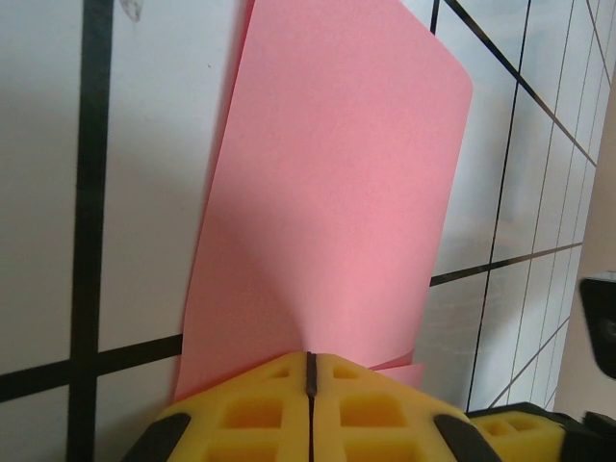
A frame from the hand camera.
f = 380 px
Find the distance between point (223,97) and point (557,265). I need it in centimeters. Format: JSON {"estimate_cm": 40.8}
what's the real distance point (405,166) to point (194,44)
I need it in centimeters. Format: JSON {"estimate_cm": 7.8}
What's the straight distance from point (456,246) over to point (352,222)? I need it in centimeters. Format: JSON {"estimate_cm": 8.1}
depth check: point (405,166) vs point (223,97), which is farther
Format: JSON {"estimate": "point (405,166)"}
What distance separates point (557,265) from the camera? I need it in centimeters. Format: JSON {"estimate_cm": 37.5}
